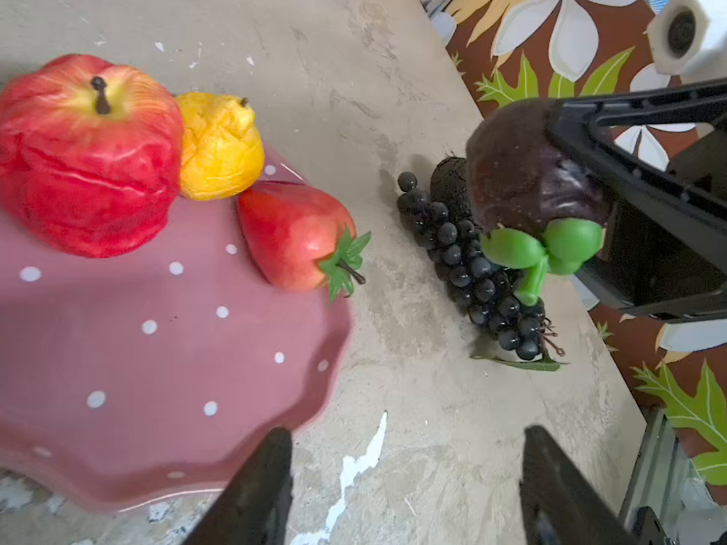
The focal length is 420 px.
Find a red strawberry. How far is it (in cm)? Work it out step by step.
Pixel: (299, 229)
Edge pixels: (241, 225), (361, 251)
Apparent size = sqrt((361 - 241)^2 + (251 - 225)^2) = 123 px
Physical size: about 6.9 cm
Distance = focal length * physical size / apparent size = 420 * 6.9 / 123 = 23.6 cm
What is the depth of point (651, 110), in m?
0.142
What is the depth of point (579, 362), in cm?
51.2
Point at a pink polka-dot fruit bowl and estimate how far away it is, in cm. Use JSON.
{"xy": [114, 376], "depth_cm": 18.0}
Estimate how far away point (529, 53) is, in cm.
70.7
